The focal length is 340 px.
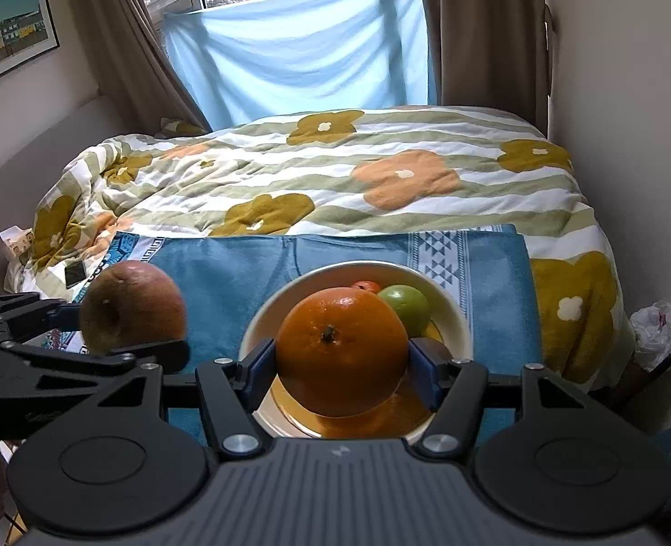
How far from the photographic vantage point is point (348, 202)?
821 mm

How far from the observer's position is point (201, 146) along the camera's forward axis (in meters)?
1.223

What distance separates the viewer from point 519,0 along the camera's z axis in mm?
842

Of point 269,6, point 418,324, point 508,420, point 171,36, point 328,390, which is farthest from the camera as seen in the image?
point 171,36

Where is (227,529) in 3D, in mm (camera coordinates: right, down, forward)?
(-15, 37, 36)

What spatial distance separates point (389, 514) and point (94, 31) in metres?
2.172

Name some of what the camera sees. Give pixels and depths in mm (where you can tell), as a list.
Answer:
- white plastic bag (656, 326)
- apple (132, 308): 157 mm
- flowered quilt (335, 180): 896 mm
- blue cloth (225, 276): 426 mm
- bowl (460, 324): 278 mm
- phone (75, 274): 855 mm

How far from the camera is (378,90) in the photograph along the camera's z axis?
144.3cm

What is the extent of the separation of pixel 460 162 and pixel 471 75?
614 millimetres

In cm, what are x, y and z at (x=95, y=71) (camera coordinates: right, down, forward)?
(-136.2, -112.4, 130.5)

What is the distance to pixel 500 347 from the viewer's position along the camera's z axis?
28.0 centimetres

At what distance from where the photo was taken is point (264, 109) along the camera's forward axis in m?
1.587

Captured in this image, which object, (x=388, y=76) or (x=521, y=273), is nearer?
(x=521, y=273)

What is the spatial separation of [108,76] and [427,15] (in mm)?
1673

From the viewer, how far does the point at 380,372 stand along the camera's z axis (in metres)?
0.120

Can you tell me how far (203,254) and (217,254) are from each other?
24 mm

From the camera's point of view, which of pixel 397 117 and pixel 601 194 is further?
pixel 397 117

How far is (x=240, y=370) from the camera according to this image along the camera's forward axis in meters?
0.104
